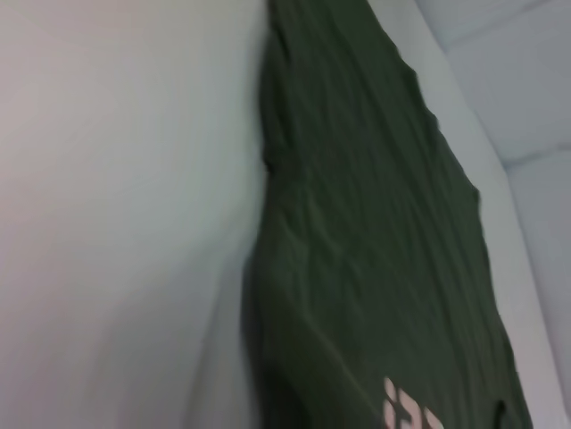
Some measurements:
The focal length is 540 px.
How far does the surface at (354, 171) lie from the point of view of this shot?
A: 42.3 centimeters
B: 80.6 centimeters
A: 42.3 centimeters
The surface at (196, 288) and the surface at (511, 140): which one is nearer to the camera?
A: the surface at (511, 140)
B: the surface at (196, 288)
B: the surface at (196, 288)
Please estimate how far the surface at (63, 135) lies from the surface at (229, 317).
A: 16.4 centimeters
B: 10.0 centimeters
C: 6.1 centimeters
B: 10.0 centimeters
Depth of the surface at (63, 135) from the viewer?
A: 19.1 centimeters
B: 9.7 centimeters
A: 19.1 centimeters
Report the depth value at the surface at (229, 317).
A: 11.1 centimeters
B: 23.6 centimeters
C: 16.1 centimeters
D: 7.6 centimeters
B: 23.6 centimeters
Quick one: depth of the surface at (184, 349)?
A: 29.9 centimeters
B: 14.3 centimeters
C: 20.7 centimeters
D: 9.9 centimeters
C: 20.7 centimeters
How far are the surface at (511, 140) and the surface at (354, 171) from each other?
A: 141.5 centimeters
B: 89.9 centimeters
B: 89.9 centimeters
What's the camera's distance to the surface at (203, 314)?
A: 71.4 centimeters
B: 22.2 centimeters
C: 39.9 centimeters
B: 22.2 centimeters
